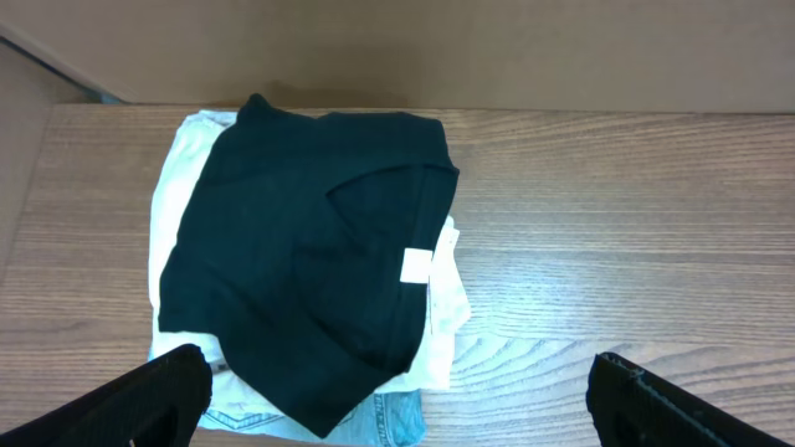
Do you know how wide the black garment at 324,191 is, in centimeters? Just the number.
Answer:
19.7
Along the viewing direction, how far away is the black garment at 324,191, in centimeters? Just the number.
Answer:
32.3
